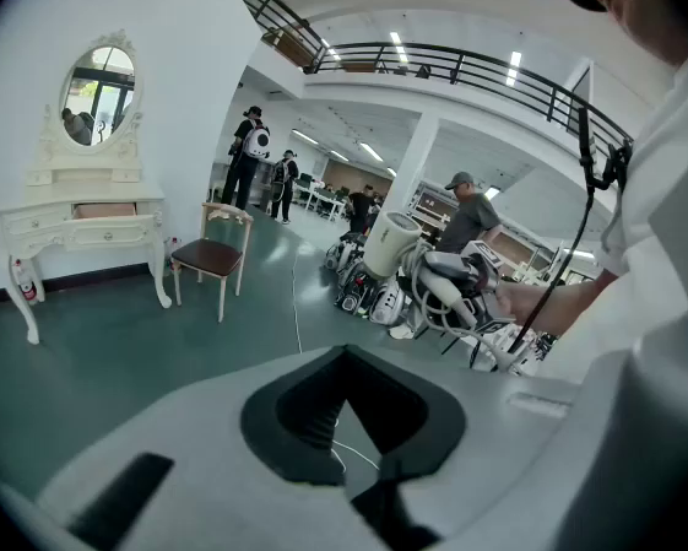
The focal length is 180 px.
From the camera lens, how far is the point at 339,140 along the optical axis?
11.862 ft

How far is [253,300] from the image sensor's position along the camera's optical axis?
1.465 m

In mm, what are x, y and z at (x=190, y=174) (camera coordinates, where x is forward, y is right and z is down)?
(1022, -1151, -734)

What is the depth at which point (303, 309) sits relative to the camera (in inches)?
64.45

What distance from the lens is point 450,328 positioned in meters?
0.258

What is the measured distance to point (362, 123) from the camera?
313.3cm

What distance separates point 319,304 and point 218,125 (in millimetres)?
1762

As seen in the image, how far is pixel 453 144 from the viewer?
2.361 m

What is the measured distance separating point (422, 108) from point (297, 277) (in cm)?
258.8

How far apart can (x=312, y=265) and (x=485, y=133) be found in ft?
8.969

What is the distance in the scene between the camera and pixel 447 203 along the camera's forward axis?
214.9 centimetres

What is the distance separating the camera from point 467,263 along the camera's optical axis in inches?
10.40

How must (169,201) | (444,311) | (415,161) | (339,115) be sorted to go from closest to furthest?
(444,311) < (169,201) < (415,161) < (339,115)

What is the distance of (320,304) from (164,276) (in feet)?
4.655

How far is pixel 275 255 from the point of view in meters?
2.215

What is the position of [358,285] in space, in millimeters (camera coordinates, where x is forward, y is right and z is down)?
(1712, 136, 92)

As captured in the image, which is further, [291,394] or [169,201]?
[169,201]

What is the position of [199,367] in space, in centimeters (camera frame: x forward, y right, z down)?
(84.1, -80.9, 54.0)

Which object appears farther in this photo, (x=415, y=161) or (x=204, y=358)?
(x=415, y=161)

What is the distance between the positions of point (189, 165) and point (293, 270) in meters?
1.464

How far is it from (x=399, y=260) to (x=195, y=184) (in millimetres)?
1625

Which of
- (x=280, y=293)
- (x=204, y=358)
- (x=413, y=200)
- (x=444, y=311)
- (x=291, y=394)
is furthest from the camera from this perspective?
(x=413, y=200)

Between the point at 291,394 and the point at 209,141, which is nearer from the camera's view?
the point at 291,394
